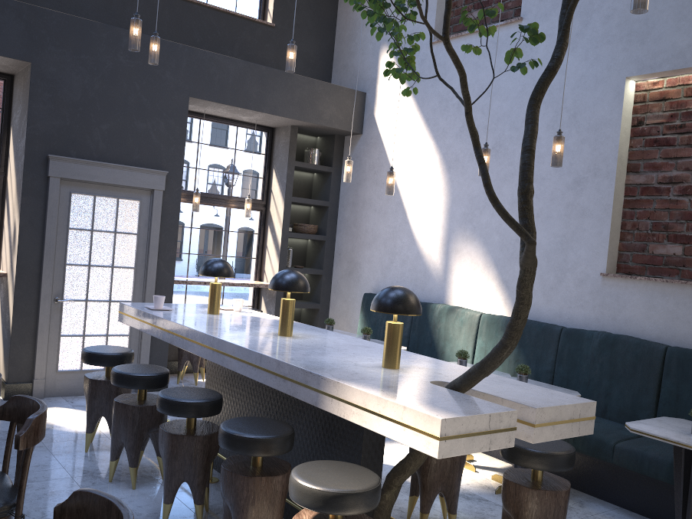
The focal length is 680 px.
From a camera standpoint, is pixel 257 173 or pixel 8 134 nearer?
pixel 8 134

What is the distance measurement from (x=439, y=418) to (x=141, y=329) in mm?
2976

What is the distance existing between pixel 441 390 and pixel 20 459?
186 centimetres

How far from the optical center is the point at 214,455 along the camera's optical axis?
381 cm

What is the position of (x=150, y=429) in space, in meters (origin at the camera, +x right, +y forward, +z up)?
(-1.23, 4.25, -1.08)

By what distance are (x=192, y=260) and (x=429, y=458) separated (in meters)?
4.63

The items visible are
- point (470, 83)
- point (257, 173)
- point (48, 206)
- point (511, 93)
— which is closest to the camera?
point (48, 206)

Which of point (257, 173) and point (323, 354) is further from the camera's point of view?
point (257, 173)

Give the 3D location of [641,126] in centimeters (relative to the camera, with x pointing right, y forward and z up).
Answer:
(239, 557, 108)

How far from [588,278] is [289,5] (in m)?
4.99

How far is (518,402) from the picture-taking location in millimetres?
2903

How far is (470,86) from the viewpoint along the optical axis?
6866 mm

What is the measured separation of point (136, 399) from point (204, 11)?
4987 mm

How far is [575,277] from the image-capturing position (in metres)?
5.80

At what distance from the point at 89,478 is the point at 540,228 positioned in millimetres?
4180

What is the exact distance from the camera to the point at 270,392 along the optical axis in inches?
166

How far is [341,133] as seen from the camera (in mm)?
8297

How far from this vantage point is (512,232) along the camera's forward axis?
635 cm

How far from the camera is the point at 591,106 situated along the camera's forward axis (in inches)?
227

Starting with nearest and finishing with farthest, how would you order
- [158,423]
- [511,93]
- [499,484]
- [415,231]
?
1. [158,423]
2. [499,484]
3. [511,93]
4. [415,231]

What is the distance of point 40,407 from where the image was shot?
9.28ft

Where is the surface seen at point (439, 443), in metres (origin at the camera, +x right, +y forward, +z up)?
(0.34, 2.48, -0.67)
